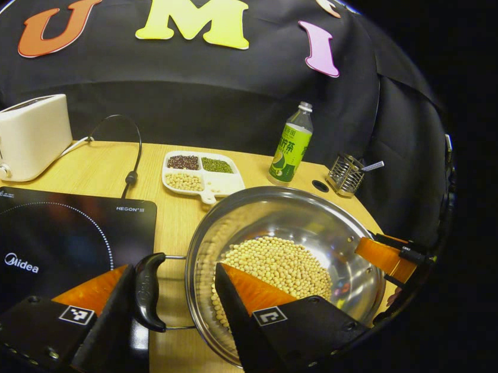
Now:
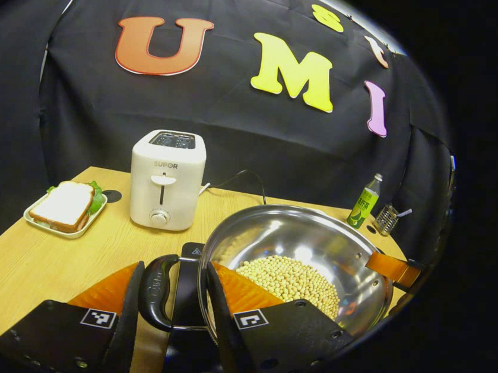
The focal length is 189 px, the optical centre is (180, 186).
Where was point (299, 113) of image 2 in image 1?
[200, 53]
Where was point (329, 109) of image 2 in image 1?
[244, 46]
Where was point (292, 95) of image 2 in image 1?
[188, 36]
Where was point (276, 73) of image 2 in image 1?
[166, 20]
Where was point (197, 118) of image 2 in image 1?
[84, 79]
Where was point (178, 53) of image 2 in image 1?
[65, 30]
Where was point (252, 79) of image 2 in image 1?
[137, 32]
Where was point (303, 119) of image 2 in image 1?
[206, 59]
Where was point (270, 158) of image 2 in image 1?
[166, 106]
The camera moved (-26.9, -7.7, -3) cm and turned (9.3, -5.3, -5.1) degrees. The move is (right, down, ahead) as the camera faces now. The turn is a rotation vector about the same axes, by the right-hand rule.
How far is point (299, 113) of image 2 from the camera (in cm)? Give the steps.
In image 1: (200, 53)
Lens distortion: too large to triangulate
Depth ~ 50.4 cm
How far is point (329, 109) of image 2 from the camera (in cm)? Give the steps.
In image 1: (244, 46)
Lens distortion: too large to triangulate
Depth ~ 47.0 cm
